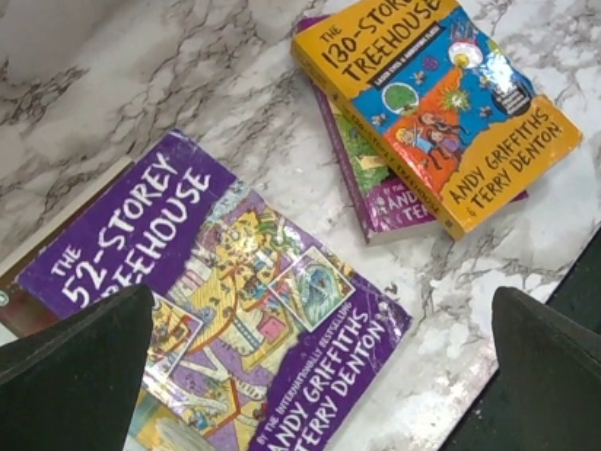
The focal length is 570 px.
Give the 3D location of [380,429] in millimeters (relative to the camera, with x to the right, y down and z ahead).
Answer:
(52, 134, 370)

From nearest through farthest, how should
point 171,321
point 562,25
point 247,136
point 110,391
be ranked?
point 110,391 < point 171,321 < point 247,136 < point 562,25

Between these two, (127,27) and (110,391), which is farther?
(127,27)

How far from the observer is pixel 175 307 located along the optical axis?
0.340 m

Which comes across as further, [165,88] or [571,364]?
[165,88]

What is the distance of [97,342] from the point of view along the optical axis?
11.9cm

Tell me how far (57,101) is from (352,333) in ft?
0.916

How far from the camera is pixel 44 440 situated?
0.100 meters

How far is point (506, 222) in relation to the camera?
1.463 ft

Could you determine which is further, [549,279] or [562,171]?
[562,171]

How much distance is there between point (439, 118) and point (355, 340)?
0.182m

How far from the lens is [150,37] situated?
0.473 meters

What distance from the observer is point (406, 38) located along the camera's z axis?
443 millimetres

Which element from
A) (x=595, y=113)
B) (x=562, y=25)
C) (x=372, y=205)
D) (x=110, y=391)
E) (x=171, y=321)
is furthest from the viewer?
(x=562, y=25)

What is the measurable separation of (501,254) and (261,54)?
0.254 m

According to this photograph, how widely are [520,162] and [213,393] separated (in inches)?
10.50

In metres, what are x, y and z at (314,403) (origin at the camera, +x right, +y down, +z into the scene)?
(0.008, 0.102, 0.327)

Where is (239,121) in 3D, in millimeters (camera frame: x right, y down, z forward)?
(-46, -80, 451)

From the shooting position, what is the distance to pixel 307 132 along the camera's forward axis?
455 mm

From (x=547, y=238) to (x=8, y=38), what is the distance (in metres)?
0.449

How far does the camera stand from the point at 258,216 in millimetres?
363

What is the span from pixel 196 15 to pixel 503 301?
424mm

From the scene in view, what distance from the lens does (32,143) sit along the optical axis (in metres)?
0.421
